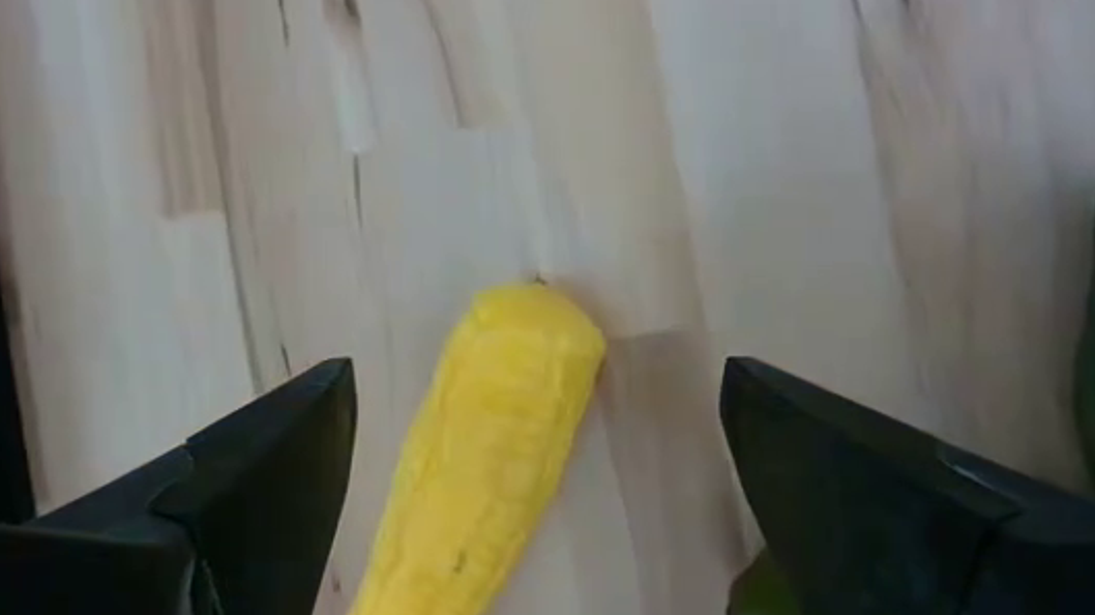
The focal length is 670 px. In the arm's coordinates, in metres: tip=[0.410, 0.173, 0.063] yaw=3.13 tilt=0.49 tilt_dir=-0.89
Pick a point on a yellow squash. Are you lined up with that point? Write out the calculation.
Yellow squash: at (491, 435)
Spot straight below the gripper: (575, 371)
Gap right in the picture ≈ -0.017 m
Gap up in the picture ≈ -0.014 m
Picture right, in the arm's axes = (cos(yaw), sin(yaw)) = (cos(3.13), sin(3.13)) = (-1.000, 0.012)
Picture up, in the arm's axes = (-sin(yaw), cos(yaw)) = (-0.012, -1.000)
Move = gap right · picture right + gap up · picture up = -0.017 · (-1.000, 0.012) + (-0.014) · (-0.012, -1.000) = (0.017, 0.014) m
New position = tip + move = (0.410, 0.173) + (0.017, 0.014) = (0.427, 0.187) m
Length of the move = √(0.017² + 0.014²) = 0.022 m
Lined up (within 0.02 m)? 0.022 ≥ 0.02, so no
